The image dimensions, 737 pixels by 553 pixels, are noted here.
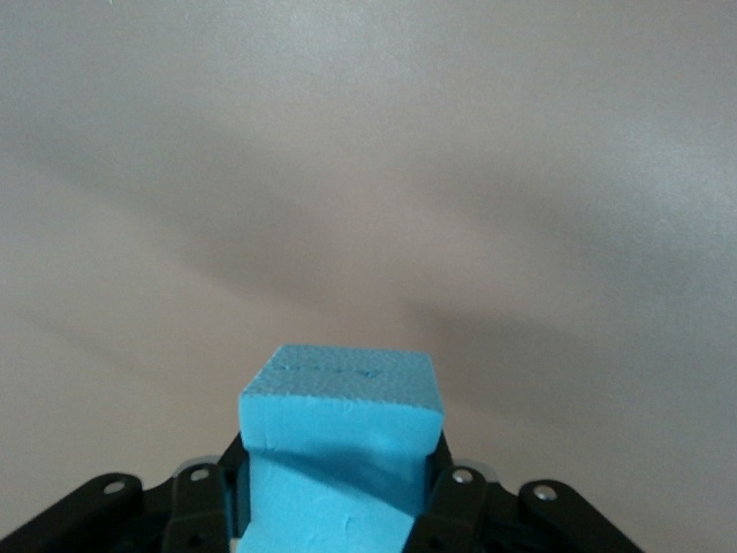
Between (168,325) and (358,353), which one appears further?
(168,325)

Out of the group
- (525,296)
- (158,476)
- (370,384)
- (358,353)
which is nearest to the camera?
(370,384)

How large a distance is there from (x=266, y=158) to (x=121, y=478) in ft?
0.70

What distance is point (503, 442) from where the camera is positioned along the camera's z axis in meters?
0.33

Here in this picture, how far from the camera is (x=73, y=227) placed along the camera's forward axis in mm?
323

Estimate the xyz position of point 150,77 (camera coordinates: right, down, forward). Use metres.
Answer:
(-0.138, -0.126, 0.275)

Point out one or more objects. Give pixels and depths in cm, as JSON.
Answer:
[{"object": "light blue block", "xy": [340, 442], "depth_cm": 12.2}]

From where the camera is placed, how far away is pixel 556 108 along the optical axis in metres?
0.25

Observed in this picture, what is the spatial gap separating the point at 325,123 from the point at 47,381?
0.33m

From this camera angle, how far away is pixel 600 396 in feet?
1.00

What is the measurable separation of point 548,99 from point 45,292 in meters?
0.39

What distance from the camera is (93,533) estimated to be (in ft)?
0.32

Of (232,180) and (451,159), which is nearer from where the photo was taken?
(451,159)

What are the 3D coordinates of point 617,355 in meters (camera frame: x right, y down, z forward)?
(0.162, 0.049, 0.293)

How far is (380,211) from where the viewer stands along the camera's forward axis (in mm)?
283

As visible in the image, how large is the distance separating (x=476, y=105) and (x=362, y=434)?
0.20 meters

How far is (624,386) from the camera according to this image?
300 mm

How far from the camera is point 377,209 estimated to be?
0.928ft
